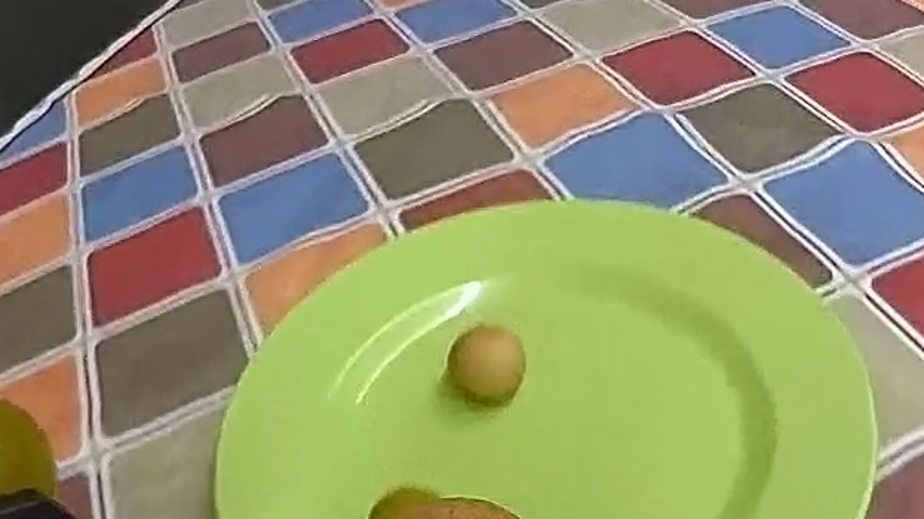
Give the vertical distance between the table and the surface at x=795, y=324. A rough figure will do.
2 centimetres

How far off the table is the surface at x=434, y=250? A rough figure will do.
2 centimetres

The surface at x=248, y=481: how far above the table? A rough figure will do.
2 centimetres

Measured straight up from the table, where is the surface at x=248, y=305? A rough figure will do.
0 centimetres

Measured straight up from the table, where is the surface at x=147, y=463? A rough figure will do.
0 centimetres

